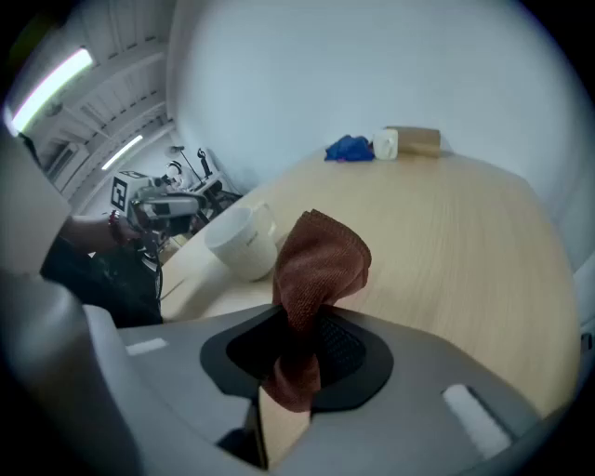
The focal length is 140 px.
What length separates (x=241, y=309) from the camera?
19.7 cm

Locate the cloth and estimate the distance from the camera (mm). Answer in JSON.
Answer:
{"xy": [320, 264], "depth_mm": 99}

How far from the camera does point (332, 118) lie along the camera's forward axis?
59.8 centimetres

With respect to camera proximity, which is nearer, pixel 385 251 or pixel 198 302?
pixel 385 251

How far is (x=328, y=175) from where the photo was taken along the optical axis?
42.8 cm

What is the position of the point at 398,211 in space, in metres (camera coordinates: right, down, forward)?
(0.192, -0.047, 0.234)

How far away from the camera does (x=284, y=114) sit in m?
0.75

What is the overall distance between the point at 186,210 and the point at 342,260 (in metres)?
0.25

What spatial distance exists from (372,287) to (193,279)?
1.201 ft

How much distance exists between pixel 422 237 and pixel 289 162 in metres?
1.10

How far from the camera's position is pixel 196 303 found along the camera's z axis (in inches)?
9.02

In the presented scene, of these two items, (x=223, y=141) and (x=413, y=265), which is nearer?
(x=413, y=265)

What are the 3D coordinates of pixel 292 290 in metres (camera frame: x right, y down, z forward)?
(-0.004, 0.039, 0.096)

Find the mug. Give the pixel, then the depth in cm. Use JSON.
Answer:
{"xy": [241, 243], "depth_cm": 18.2}

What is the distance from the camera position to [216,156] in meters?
1.95

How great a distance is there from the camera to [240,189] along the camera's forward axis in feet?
7.30

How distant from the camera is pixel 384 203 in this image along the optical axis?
10.29 inches

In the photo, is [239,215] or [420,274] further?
[239,215]

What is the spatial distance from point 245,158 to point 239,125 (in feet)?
1.31
